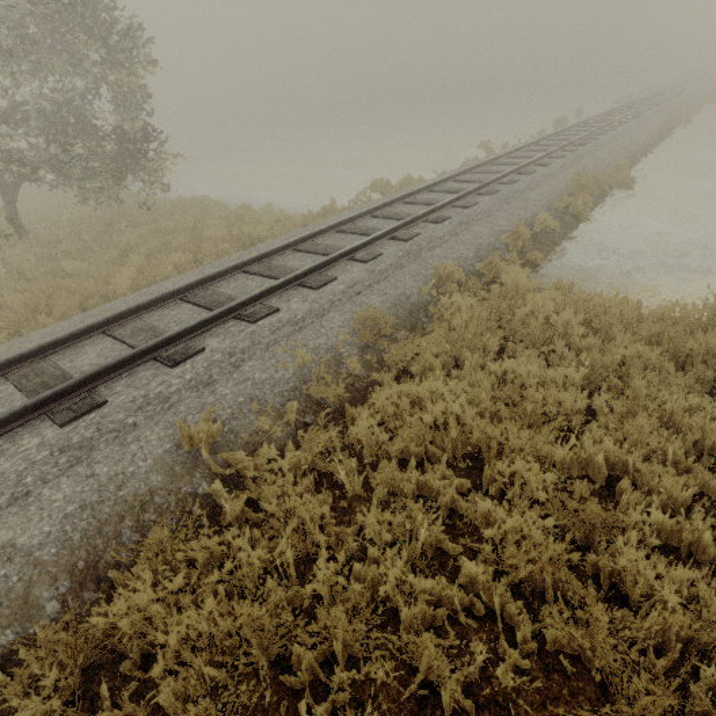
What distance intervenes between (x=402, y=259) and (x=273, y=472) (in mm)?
5310

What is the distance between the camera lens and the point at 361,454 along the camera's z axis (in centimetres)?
502

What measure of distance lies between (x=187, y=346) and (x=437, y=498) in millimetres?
3989

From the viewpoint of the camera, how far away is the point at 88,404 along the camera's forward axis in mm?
5140

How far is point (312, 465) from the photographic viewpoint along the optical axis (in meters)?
4.86

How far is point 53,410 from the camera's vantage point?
5.10m

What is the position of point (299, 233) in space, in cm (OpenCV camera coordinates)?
(-149, -315, 1125)

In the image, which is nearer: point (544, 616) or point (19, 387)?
point (544, 616)

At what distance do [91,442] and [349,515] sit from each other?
293 cm

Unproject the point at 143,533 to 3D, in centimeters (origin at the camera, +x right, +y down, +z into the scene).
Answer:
(-200, 164, 401)

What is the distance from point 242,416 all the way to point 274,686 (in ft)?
8.92

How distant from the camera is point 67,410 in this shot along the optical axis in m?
5.09

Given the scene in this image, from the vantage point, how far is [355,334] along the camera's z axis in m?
6.48

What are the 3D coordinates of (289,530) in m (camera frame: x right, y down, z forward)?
(-0.58, 1.47, 3.62)

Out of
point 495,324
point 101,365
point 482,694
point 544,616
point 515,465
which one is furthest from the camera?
point 495,324

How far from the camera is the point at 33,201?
788 inches

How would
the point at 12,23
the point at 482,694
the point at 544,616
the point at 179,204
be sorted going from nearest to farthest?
the point at 482,694 → the point at 544,616 → the point at 12,23 → the point at 179,204

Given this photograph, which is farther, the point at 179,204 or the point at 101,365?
the point at 179,204

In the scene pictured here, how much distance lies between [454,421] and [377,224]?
23.3 ft

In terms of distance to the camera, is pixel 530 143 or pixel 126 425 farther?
pixel 530 143

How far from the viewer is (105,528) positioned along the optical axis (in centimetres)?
391

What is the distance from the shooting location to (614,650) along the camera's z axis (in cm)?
284

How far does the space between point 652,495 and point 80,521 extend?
5160 mm
